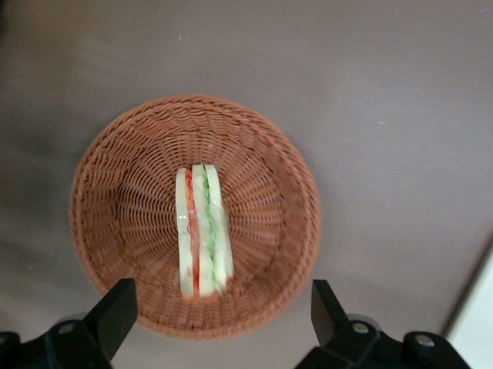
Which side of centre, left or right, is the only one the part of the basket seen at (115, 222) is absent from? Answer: right
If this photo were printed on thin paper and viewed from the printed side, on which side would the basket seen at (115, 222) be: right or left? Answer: left
